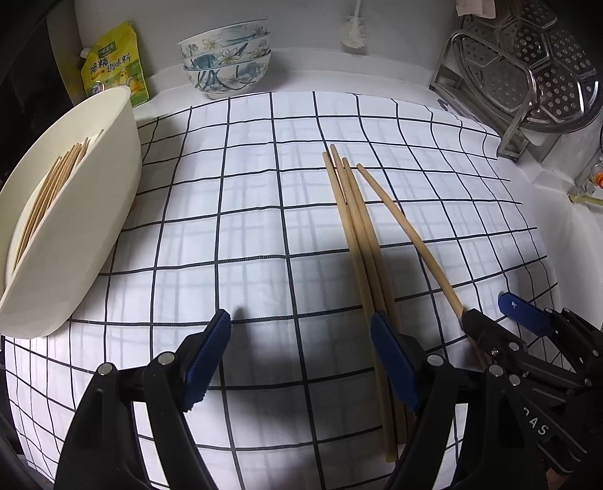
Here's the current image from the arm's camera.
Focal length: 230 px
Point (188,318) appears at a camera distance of 13 centimeters.
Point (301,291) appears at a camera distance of 14 centimeters.
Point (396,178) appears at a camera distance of 19 centimeters.
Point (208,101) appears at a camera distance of 25 centimeters.
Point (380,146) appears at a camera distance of 21 centimeters.
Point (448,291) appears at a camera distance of 14 centimeters.
